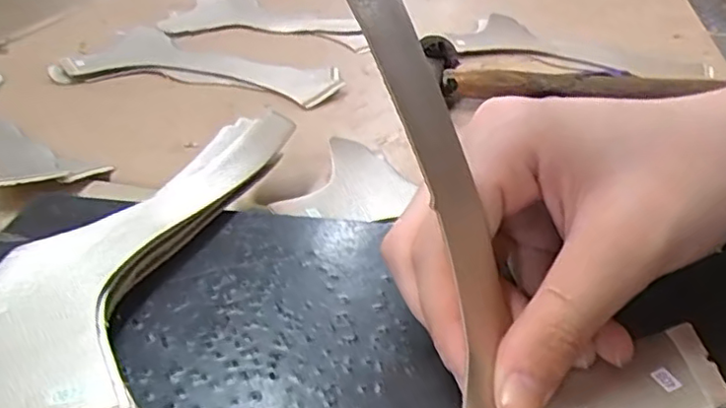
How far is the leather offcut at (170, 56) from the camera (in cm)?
44.5
